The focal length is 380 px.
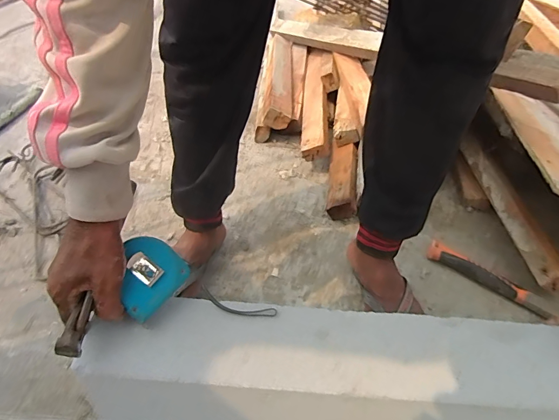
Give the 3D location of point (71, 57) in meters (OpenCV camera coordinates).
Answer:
(-0.165, -0.121, 0.289)

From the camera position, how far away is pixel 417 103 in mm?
515

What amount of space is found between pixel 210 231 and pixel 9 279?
1.257 ft

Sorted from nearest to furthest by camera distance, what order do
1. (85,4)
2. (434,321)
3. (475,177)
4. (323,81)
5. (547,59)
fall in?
(85,4) → (434,321) → (547,59) → (475,177) → (323,81)

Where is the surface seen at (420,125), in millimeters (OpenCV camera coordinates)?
(183, -111, 517)

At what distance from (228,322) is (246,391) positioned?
0.072m

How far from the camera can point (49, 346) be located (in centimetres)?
56.6

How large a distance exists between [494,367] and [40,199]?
880 millimetres

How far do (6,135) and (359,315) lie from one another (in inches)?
45.28

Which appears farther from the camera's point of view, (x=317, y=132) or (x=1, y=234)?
(x=317, y=132)

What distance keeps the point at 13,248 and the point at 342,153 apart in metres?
0.763

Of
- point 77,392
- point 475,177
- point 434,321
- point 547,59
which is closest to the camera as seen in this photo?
point 434,321

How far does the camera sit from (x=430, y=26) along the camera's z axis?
456 millimetres

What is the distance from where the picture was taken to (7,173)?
90.5 cm

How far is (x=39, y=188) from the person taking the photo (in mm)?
839

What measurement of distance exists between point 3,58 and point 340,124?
141.0 centimetres

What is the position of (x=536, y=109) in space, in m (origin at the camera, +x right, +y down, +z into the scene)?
(0.601, -0.235, 0.950)

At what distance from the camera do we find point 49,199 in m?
0.819

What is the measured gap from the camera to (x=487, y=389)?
38.3cm

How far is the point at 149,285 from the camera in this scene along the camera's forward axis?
37.5 cm

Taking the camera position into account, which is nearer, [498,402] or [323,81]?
[498,402]

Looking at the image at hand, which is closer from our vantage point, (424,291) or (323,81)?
(424,291)

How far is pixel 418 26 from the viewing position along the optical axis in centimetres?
47.1
